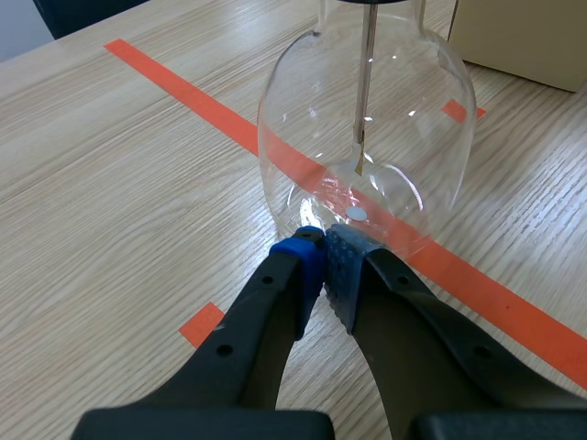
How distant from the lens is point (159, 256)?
19.6 cm

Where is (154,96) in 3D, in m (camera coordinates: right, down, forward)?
(-0.116, -0.107, 0.294)

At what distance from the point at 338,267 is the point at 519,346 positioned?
3.72 inches

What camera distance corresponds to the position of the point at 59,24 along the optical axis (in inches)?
16.15

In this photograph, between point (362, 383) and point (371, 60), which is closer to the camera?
point (371, 60)

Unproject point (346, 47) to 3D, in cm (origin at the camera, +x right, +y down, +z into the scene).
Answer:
(1.6, -5.8, 11.5)

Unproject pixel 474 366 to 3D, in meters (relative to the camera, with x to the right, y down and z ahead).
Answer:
(0.031, 0.025, 0.063)

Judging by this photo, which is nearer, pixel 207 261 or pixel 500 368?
pixel 500 368

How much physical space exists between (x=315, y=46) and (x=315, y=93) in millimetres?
16

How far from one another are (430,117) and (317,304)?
9.4cm

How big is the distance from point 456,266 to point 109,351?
16.9 centimetres

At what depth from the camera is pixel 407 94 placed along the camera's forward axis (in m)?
0.123

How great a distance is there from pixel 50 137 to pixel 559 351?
34.4cm

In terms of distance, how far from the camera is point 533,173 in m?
0.205

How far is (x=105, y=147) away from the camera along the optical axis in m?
0.259

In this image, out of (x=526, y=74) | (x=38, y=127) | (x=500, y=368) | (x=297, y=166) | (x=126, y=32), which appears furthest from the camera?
(x=126, y=32)

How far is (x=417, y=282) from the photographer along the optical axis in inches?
3.56

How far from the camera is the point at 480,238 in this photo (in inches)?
7.20

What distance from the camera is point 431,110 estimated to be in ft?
0.422

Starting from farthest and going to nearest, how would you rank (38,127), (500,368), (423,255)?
(38,127), (423,255), (500,368)

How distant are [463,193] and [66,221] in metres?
0.236

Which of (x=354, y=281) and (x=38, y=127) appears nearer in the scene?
(x=354, y=281)

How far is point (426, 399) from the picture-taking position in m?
0.076
